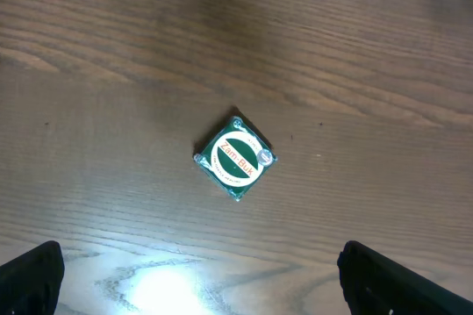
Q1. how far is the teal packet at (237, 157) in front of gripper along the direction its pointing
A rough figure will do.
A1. around 0.19 m

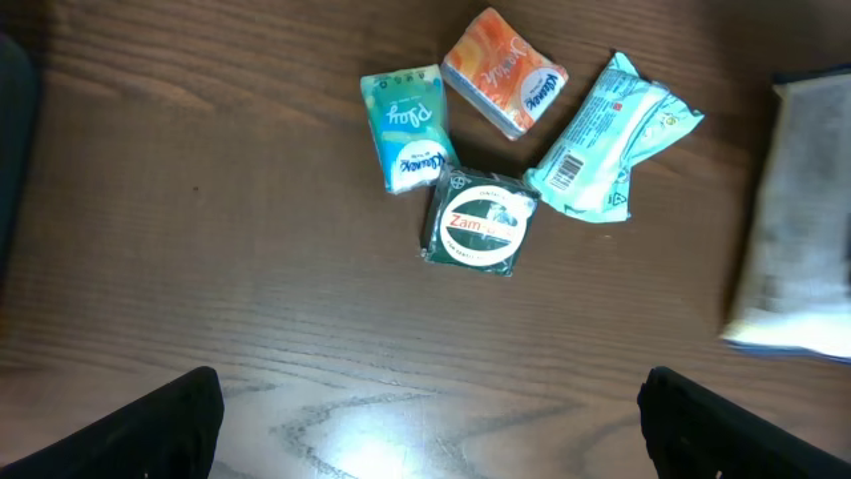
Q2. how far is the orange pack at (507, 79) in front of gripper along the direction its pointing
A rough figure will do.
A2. around 0.23 m

